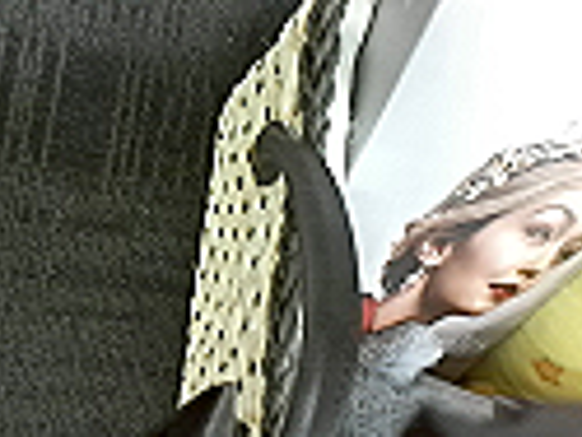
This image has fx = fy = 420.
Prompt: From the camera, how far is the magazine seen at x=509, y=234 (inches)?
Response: 7.9 in

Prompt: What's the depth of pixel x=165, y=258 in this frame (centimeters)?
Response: 29.7 cm

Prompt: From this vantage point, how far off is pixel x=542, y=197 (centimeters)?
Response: 18.8 cm

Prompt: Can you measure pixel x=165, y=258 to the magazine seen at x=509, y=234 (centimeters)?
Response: 21.8 cm

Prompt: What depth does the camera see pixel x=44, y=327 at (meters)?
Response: 0.273 m

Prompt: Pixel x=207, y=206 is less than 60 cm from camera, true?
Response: yes

